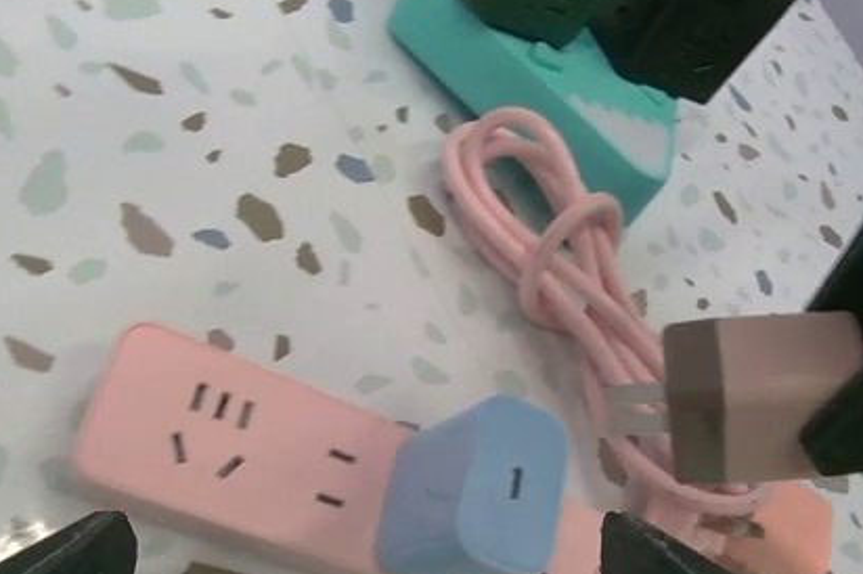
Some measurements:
Is the blue charger within 1 inch of the gripper's fingertips, taking the shortest straight path?
No.
Horizontally in the photo, is the path from the plug to the blue charger to the right or to the left?
left
Could you check whether the gripper is right or left of the teal power block at pixel (533, 63) in this image?
left
Judging by the image, which way, down or up, should the blue charger go to reach the plug?
up
The blue charger is the goal: which vertical direction on screen gets the teal power block at pixel (533, 63) there?
down
Which way, closer to the camera or farther from it, must the teal power block at pixel (533, 63) be carried to arrive at the plug?
closer
